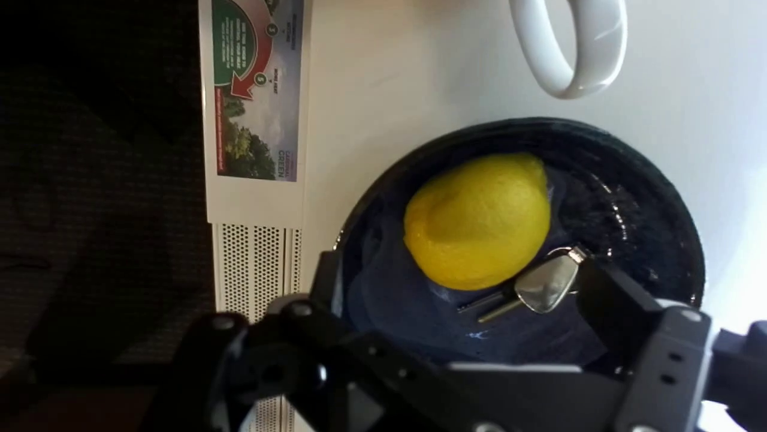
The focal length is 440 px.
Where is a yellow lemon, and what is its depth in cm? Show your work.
Location: (479, 218)
Edge pixels: (413, 257), (547, 190)
Span in the image = sqrt((547 - 413)**2 + (257 - 190)**2) = 150 px
Real span ~ 6.8 cm
Depth = focal length * real span / span in the image = 440 * 6.8 / 150 = 19.9 cm
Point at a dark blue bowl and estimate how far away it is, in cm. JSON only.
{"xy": [635, 240], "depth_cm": 23.1}
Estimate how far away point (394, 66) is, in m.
0.23
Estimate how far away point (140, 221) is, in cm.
105.8
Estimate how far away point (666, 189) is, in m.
0.19
